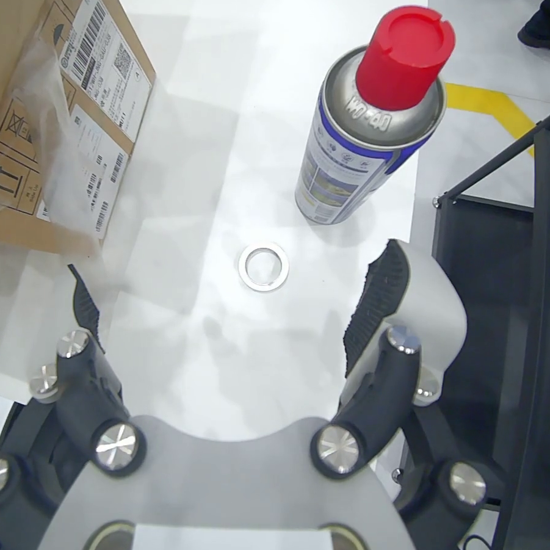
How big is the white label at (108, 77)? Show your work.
Real size: about 11.9 cm
Opposite edges: (74, 20), (138, 128)
Size in pixels = sqrt((138 - 74)^2 + (128 - 20)^2) = 126 px
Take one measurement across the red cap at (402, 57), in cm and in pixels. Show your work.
Real size: about 3.0 cm
Opposite edges: (370, 41), (437, 74)
Size in pixels = sqrt((437 - 370)^2 + (74 - 41)^2) = 75 px
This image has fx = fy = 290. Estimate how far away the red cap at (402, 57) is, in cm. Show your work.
Distance from the camera = focal length * real size / size in pixels = 290 * 3.0 / 75 = 11.6 cm
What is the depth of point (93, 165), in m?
0.27
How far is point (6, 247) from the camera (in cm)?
33.0
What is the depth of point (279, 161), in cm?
30.9
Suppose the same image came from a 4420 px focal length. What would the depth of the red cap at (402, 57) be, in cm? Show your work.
Distance from the camera = focal length * real size / size in pixels = 4420 * 3.0 / 75 = 176.8 cm
